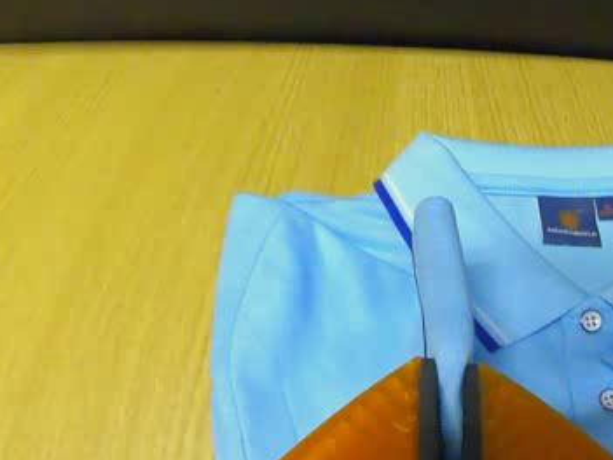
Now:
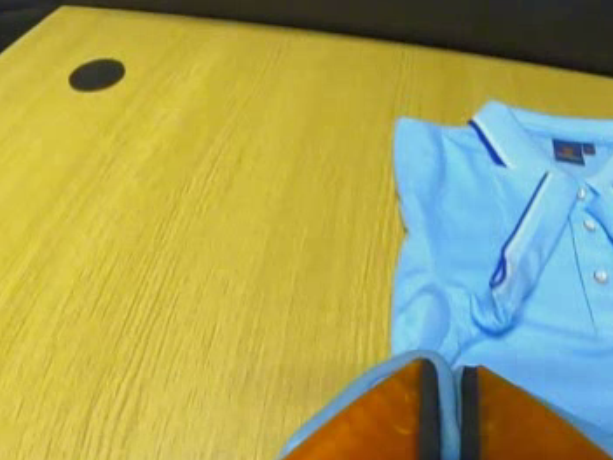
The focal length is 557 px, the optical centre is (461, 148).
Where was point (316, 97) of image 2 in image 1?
[131, 156]
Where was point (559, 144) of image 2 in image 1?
[551, 206]
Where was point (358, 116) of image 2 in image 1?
[186, 187]
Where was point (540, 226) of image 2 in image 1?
hidden
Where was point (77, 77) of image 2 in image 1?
out of view
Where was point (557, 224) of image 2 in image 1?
hidden
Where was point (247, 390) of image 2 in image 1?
out of view
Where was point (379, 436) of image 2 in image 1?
on the gripper
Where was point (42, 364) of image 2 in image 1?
out of view
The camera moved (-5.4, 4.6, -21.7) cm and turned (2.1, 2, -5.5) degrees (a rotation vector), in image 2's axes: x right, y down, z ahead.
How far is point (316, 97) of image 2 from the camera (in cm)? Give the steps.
In image 1: (131, 156)
Lens distortion: too large to triangulate
Depth ≈ 45.9 cm
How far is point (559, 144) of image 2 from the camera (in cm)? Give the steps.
In image 1: (551, 206)
Lens distortion: too large to triangulate
Depth ≈ 46.7 cm
